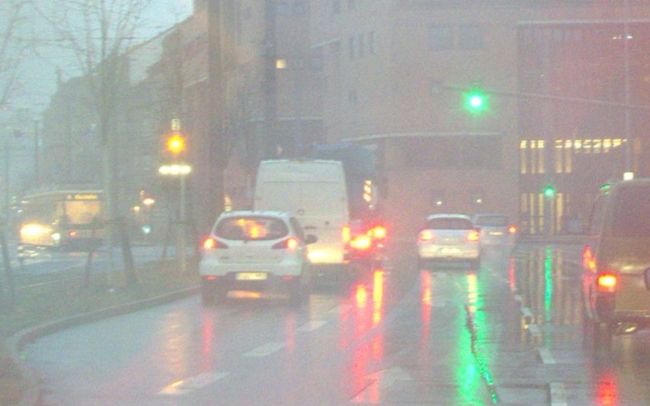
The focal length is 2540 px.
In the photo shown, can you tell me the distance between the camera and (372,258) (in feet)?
160

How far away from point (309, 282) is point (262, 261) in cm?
86

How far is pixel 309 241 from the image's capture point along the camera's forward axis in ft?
137

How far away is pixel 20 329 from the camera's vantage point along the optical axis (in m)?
27.4

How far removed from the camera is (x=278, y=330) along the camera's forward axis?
41670mm

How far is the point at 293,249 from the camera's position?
136 feet

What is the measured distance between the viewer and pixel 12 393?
18.3 metres

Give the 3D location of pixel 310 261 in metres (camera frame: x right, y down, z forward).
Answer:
(-0.24, 0.96, 41.61)

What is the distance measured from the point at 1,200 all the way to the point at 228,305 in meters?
8.78

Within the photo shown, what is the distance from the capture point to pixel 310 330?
41545mm

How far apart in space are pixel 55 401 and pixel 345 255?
3135cm

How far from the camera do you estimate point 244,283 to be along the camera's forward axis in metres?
41.9

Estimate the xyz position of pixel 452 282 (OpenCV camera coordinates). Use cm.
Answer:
(346, 214, 6885)

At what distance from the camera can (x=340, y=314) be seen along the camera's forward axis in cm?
4893

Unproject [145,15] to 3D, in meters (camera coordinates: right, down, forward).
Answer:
(-3.12, -3.24, 44.29)
